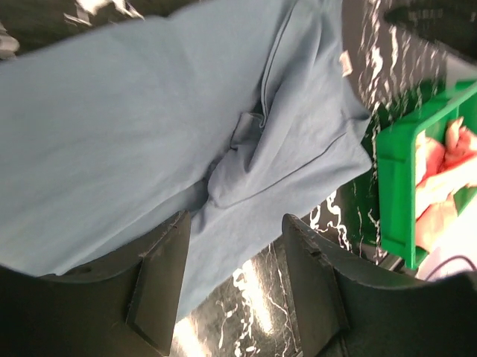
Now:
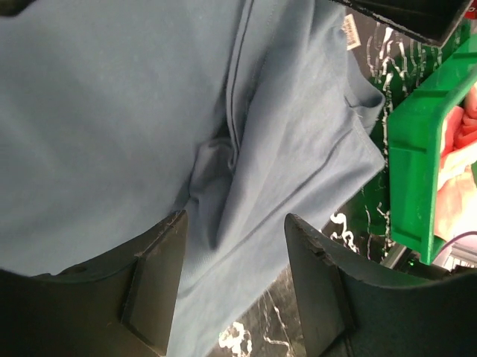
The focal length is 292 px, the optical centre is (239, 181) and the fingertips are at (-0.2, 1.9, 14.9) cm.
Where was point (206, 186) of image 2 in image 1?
[242, 142]
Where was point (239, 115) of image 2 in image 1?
[268, 99]
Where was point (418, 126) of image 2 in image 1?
[399, 142]
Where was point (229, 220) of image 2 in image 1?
[253, 170]
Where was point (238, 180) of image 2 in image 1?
[261, 144]
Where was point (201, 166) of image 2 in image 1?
[241, 126]
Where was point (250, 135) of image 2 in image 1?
[273, 116]
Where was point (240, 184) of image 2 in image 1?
[262, 147]
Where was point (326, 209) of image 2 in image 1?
[324, 187]
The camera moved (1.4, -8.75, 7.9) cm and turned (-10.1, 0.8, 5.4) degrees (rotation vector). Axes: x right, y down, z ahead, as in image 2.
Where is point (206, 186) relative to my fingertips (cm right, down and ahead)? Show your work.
In image 1: (242, 142)
Lens distortion: small
Corrected for the turn = (242, 142) rotated by (10.1, -0.8, -5.4) degrees = (232, 88)
Disparity in y = 88 - 186 = -98 px
Pixels from centre = 88 - 181 = -93 px
Depth = (focal length × move down - pixels from centre × move ahead) / disparity = (292 × (-8.75) - (-93) × 7.9) / (-98) = (-2555 - (-734.7)) / (-98) = -1820.3 / (-98) = 18.6 cm
Right of the camera = (x - centre x) × depth / focal length = (206 - 239) × 18.6 / 292 = -2.1 cm
Down from the camera = (y - centre y) × depth / focal length = (186 - 181) × 18.6 / 292 = 0.3 cm
Offset = (right, down, depth) - fingertips = (-2.1, 0.3, 18.6) - (-0.2, 1.9, 14.9) = (-1.9, -1.6, 3.7) cm
Would the fingertips close on that exact spot? no
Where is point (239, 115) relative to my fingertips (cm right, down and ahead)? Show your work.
In image 1: (268, 99)
Lens distortion: small
Corrected for the turn = (268, 99) rotated by (10.1, -0.8, -5.4) degrees = (255, 38)
Disparity in y = 38 - 115 = -77 px
Pixels from centre = 38 - 181 = -143 px
Depth = (focal length × move down - pixels from centre × move ahead) / disparity = (292 × (-8.75) - (-143) × 7.9) / (-77) = (-2555 - (-1129.7)) / (-77) = -1425.3 / (-77) = 18.5 cm
Right of the camera = (x - centre x) × depth / focal length = (239 - 239) × 18.5 / 292 = 0.0 cm
Down from the camera = (y - centre y) × depth / focal length = (115 - 181) × 18.5 / 292 = -4.2 cm
Offset = (right, down, depth) - fingertips = (0.0, -4.2, 18.5) - (-0.2, 1.9, 14.9) = (0.2, -6.1, 3.6) cm
Would the fingertips close on that exact spot? no
